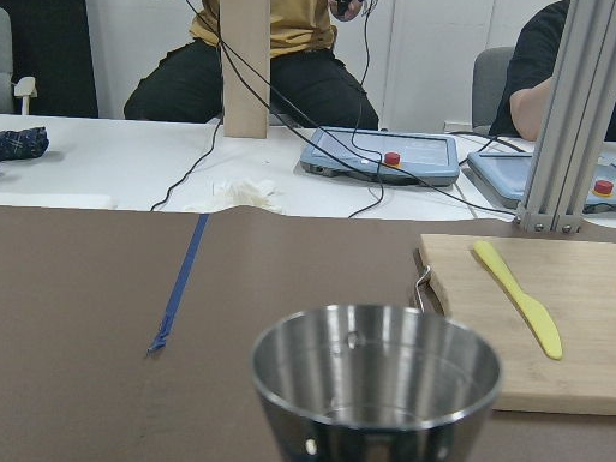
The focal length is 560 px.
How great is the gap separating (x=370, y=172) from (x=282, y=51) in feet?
2.228

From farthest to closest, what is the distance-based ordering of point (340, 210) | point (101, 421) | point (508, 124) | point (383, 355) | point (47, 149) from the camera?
point (508, 124), point (47, 149), point (340, 210), point (101, 421), point (383, 355)

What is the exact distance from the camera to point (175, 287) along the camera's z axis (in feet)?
1.673

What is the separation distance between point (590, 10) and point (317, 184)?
0.558 meters

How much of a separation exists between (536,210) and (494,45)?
198.2 cm

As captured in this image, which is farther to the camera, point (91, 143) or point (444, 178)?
point (91, 143)

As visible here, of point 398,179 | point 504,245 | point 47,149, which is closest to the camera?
point 504,245

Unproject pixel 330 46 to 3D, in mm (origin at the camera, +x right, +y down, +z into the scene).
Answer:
(67, -538, 1630)

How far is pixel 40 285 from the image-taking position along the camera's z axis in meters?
0.504

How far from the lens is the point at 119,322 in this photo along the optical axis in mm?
462

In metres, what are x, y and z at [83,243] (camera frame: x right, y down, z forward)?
(-0.228, 0.012, 0.574)

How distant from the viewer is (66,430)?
0.359 metres

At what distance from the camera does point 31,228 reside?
59.7cm

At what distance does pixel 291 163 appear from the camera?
1096 millimetres

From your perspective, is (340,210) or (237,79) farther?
(237,79)

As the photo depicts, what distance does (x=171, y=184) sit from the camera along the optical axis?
0.978m

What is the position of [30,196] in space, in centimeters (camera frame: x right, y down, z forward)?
(-43.8, -5.5, 89.2)

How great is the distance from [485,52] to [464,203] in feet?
3.125

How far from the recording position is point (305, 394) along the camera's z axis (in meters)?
0.151

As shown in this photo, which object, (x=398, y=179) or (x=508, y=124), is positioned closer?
(x=398, y=179)

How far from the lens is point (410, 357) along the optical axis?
0.156 meters

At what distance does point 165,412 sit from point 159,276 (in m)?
0.174

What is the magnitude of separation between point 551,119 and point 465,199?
0.408m
